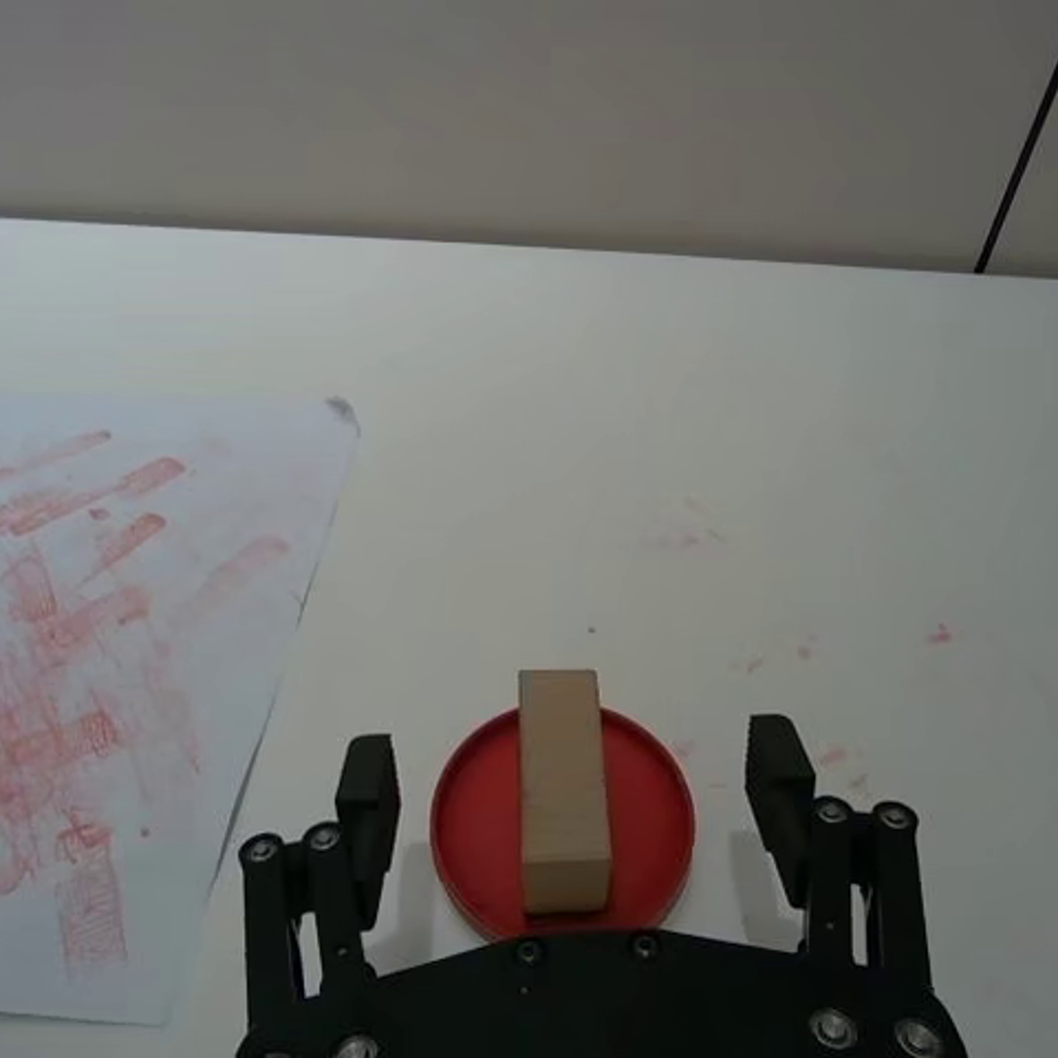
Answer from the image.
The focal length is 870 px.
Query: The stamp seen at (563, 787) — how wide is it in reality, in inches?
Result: approx. 0.8 in
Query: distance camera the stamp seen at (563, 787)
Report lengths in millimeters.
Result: approx. 194 mm
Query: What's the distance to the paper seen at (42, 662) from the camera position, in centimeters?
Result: approx. 25.1 cm
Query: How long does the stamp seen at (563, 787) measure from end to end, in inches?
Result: approx. 2.2 in
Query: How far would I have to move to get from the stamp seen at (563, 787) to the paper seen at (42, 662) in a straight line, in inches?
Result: approx. 6.4 in
